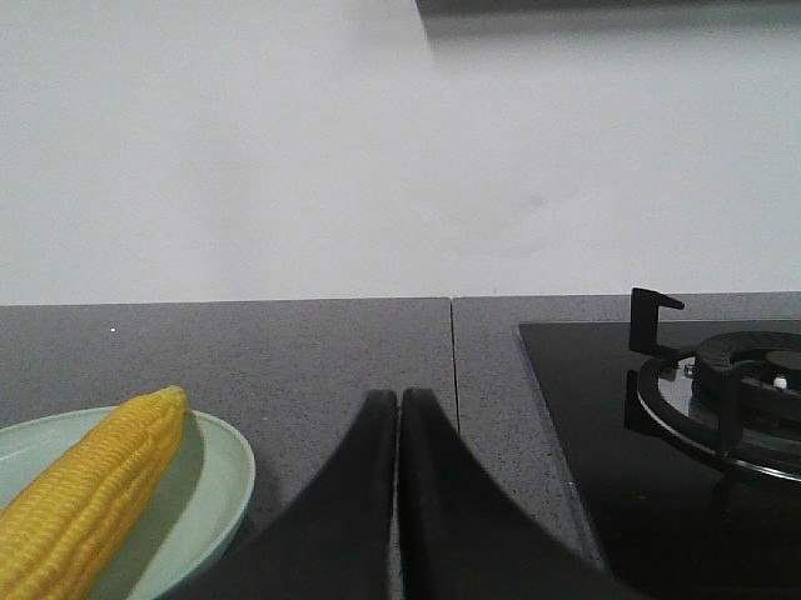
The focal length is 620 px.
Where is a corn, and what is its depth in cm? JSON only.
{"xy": [68, 524], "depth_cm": 24.8}
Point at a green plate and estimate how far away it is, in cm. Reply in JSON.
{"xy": [190, 519], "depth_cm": 30.8}
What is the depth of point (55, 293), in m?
0.70
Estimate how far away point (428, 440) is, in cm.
9.5
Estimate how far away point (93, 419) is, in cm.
38.4
